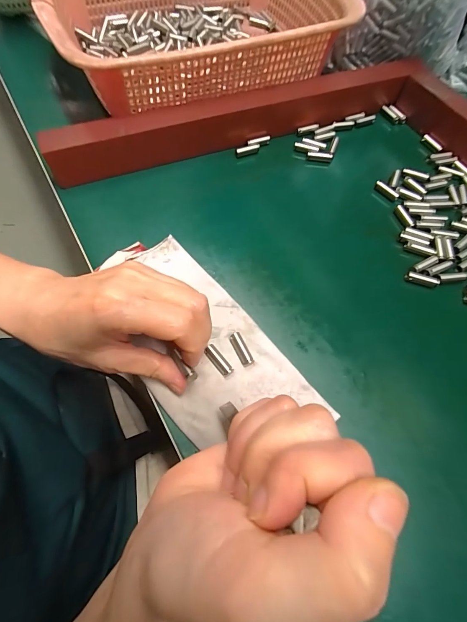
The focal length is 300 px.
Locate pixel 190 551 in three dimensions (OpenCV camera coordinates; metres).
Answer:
(-0.013, 0.071, 0.089)

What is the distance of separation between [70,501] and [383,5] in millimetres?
527

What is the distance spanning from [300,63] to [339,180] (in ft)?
0.64

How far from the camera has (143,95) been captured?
0.907 feet

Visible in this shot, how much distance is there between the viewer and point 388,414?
56.2cm

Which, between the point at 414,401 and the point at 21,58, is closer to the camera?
the point at 21,58

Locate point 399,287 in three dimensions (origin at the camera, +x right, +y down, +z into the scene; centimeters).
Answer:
(31.4, -4.4, 56.8)

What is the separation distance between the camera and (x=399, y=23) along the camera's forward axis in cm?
29.9

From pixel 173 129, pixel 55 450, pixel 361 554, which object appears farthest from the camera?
pixel 173 129

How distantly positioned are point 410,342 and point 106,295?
586 millimetres

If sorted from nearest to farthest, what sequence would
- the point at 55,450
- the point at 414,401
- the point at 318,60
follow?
the point at 55,450 → the point at 318,60 → the point at 414,401

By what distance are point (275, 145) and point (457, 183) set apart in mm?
184

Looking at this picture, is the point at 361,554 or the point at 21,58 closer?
the point at 361,554

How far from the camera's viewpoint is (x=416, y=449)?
516 millimetres

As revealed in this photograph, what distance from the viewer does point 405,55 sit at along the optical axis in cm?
32.7

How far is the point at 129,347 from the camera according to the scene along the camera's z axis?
183mm

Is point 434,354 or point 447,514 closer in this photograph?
point 447,514

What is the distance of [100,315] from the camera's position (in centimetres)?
15.2

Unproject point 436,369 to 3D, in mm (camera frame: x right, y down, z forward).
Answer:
(371, 106, 550)

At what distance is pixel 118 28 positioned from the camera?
36.1 centimetres

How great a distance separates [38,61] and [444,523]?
0.85 m

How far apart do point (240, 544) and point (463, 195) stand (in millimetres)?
348

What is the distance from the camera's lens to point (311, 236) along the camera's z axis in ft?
1.89
